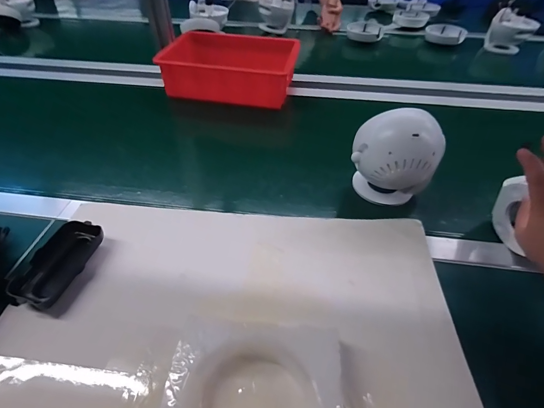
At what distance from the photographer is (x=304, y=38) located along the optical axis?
140.0 centimetres

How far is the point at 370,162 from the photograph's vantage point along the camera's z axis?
1.346ft

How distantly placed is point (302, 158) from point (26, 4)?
1.051 metres

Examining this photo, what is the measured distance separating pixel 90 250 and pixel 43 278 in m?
0.056

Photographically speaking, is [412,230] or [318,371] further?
[412,230]

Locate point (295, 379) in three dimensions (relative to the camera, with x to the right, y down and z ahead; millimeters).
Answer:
(22, 163, 267)

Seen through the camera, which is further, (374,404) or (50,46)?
(50,46)

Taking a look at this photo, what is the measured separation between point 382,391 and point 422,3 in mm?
1397

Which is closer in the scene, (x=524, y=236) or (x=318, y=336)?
(x=318, y=336)

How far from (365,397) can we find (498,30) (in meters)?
1.093

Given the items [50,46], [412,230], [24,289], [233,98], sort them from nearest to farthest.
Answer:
[24,289] < [412,230] < [233,98] < [50,46]

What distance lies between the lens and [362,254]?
0.376 metres

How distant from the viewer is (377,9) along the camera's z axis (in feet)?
3.925

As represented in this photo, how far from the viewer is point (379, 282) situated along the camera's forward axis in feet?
1.153

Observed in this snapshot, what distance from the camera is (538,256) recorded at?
31.5 cm

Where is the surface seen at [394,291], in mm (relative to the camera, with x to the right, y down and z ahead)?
(143, 102, 344)

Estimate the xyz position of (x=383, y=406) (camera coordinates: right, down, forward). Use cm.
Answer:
(10.3, 18.7, 26.8)

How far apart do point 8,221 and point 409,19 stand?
1243 millimetres

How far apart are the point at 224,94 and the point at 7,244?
50.1 cm

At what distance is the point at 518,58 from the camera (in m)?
1.134

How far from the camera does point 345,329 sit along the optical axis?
12.31 inches

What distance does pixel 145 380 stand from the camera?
0.273m

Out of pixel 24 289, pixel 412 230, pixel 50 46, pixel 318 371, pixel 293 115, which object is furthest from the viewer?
pixel 50 46
